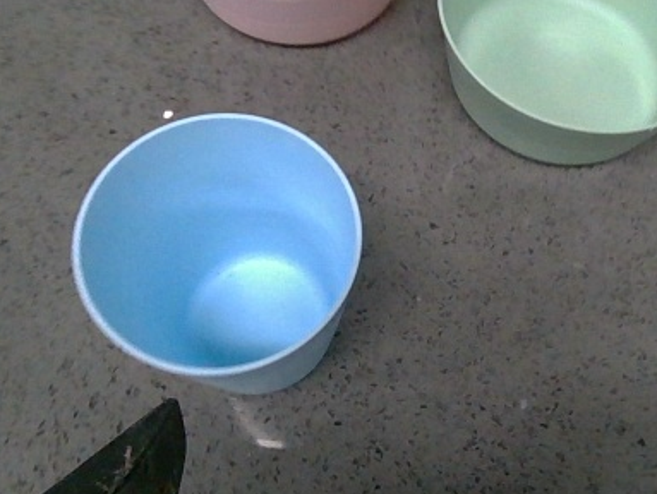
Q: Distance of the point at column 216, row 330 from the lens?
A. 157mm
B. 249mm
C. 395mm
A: B. 249mm
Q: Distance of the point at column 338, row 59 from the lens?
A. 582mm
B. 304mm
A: B. 304mm
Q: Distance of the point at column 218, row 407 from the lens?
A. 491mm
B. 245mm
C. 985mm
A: B. 245mm
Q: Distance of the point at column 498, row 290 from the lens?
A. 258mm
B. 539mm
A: A. 258mm
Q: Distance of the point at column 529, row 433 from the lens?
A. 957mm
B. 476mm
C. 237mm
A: C. 237mm
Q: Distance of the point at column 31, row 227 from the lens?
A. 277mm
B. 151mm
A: A. 277mm
